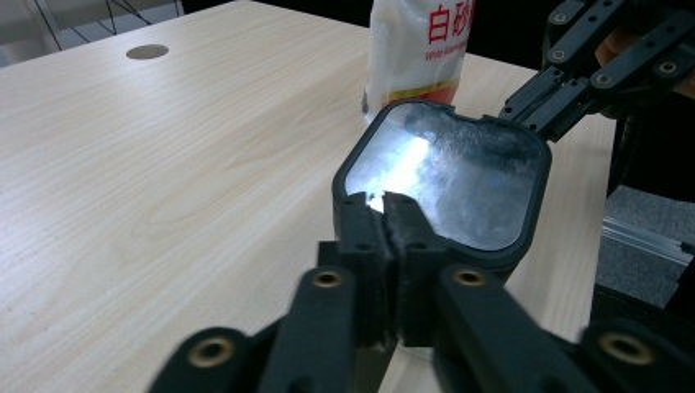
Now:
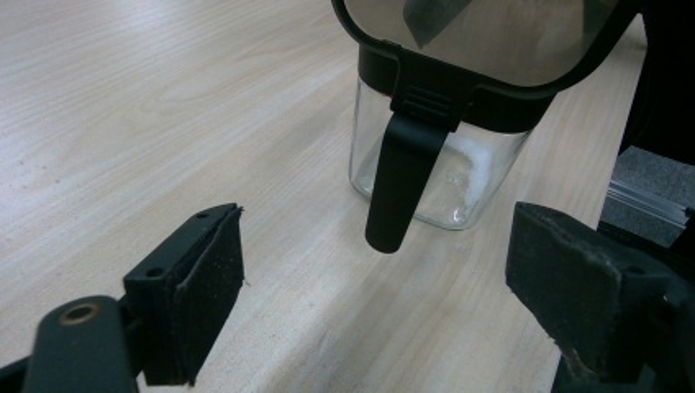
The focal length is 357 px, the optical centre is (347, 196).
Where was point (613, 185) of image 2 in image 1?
[606, 224]
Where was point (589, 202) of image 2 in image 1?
[575, 309]
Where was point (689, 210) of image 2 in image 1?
[684, 245]
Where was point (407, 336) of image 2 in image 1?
out of view
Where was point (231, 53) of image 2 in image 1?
[219, 162]
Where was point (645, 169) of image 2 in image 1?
[635, 205]
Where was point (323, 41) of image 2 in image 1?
[308, 141]
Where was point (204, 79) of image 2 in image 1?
[193, 194]
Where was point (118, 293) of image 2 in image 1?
out of view
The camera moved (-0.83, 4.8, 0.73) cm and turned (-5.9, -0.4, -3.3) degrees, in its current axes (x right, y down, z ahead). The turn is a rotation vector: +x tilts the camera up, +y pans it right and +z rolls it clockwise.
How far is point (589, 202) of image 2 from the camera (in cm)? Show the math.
Same point in image 1: (575, 309)
Lens distortion: small
With the camera's turn undone = (575, 309) rotated by (5.9, 0.4, 3.3) degrees = (566, 283)
Shift in y = 283 − 202 = 81 px
Pixels from centre = 283 − 196 = 87 px
Depth = (focal length × move down − pixels from centre × move ahead) ÷ shift = (357 × 4.8 − 87 × 0.73) ÷ 81 = (1713.6 − 63.51) ÷ 81 = 1650.09 ÷ 81 = 20.4 cm
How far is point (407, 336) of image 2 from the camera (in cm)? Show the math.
Same point in image 1: out of view, so can't triangulate
Depth by eye ≈ 14.4 cm
